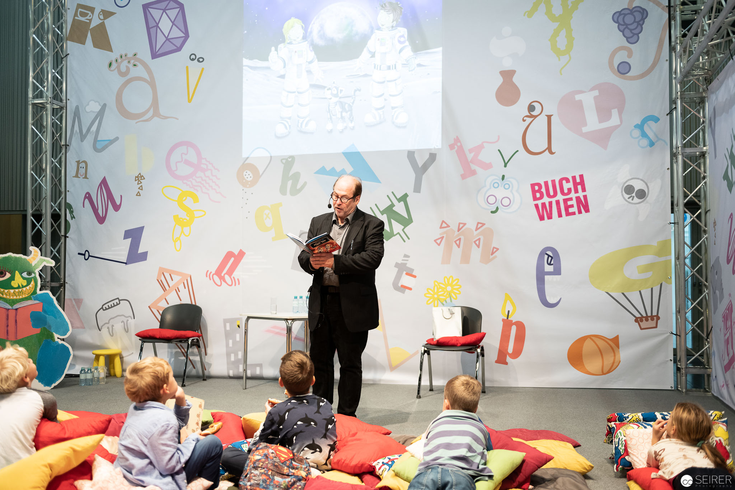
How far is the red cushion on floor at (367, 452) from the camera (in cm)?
248.8
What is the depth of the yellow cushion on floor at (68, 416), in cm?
263.5
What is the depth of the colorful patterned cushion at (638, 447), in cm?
257.6
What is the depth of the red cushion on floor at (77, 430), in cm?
216.4
